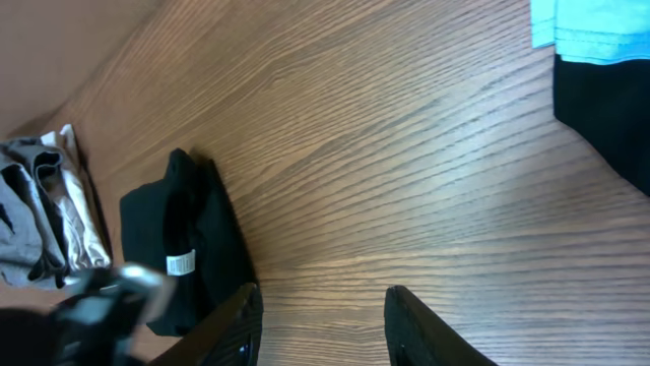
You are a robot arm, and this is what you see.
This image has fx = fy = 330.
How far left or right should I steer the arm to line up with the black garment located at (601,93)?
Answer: Right: 17.3 cm.
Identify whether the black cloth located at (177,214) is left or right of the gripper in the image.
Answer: Left.
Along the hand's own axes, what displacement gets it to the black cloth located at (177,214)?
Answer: Left: 18.2 cm, then down: 13.6 cm, then forward: 28.3 cm.
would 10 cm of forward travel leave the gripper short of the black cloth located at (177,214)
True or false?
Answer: True.
